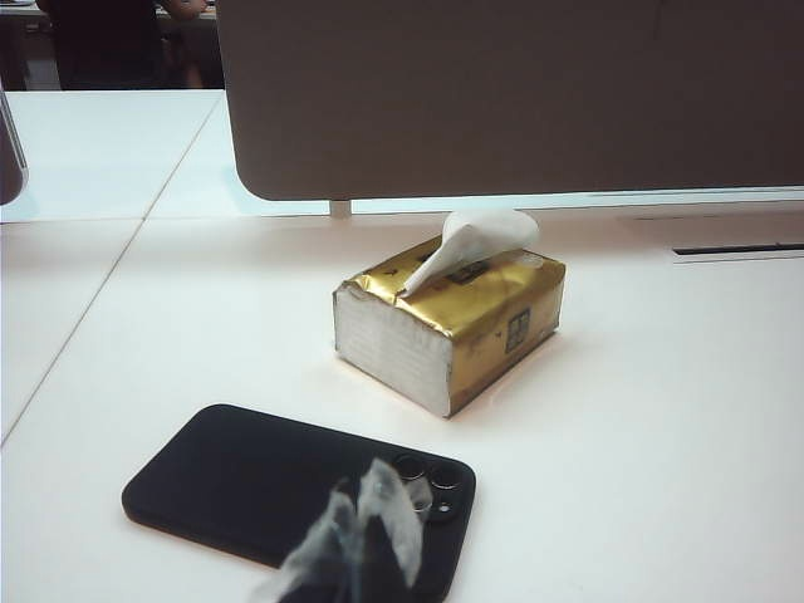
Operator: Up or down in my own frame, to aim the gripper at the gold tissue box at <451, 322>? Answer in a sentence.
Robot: For pointing at the gold tissue box at <451, 322>, the required vertical shift in the end effector's frame is down.
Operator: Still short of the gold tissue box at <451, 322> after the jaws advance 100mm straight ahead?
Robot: yes
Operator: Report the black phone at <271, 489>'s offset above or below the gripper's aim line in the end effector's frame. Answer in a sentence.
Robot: In the gripper frame, the vertical correction needed to align with the black phone at <271, 489> is 134mm down.
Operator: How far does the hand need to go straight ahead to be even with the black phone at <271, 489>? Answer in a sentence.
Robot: The axial distance from the jaws to the black phone at <271, 489> is 134mm.
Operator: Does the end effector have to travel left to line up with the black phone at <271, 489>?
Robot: yes
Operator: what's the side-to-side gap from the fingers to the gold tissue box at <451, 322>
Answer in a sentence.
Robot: The left-right offset of the gold tissue box at <451, 322> with respect to the end effector is 29mm right.
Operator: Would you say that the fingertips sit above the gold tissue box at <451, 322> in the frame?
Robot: No.
